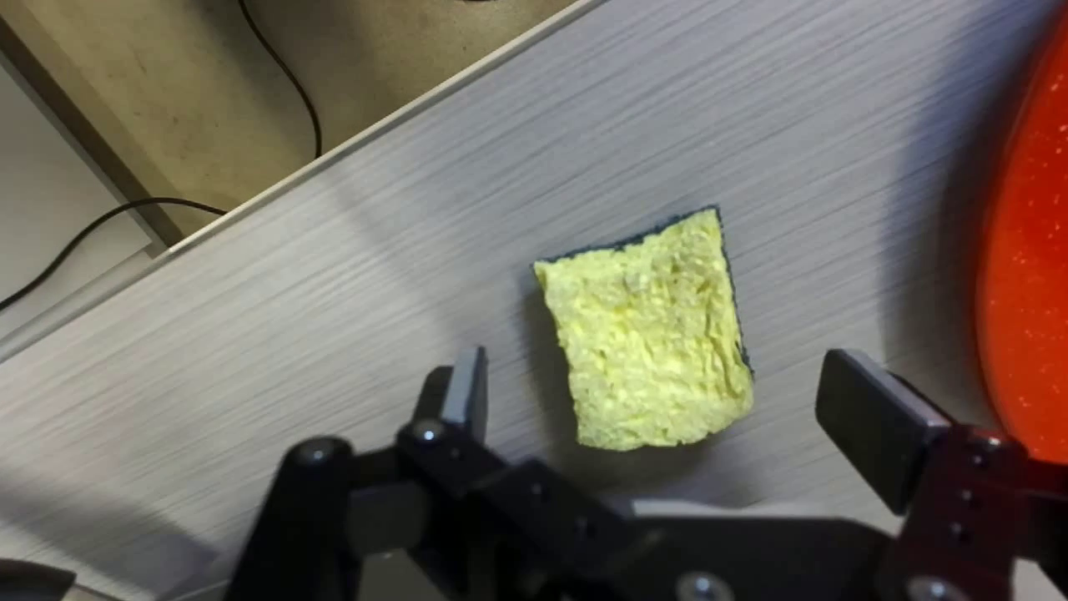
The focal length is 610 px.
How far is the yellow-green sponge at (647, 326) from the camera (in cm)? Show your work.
Real span ≈ 6.3 cm
Edges: (626, 243), (678, 445)
Span in pixels = sqrt((678 - 626)^2 + (445 - 243)^2) = 209 px
Depth = focal length * real span / span in pixels = 610 * 6.3 / 209 = 18.4 cm
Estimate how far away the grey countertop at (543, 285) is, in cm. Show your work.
Real span ≈ 28.1 cm
Edges: (45, 336), (957, 244)
Span in pixels = sqrt((957 - 45)^2 + (336 - 244)^2) = 917 px
Depth = focal length * real span / span in pixels = 610 * 28.1 / 917 = 18.7 cm
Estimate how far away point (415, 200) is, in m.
0.172
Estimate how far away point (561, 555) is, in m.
0.082
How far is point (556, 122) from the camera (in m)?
0.162
